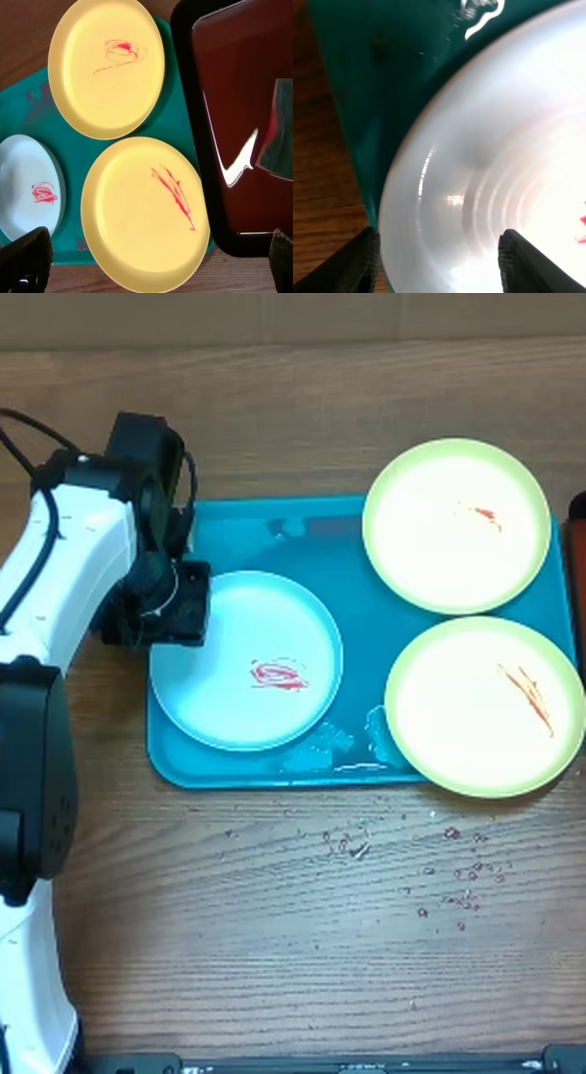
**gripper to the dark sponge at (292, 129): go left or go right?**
Right, no doubt.

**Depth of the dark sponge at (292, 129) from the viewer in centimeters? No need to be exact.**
Depth: 24 centimetres.

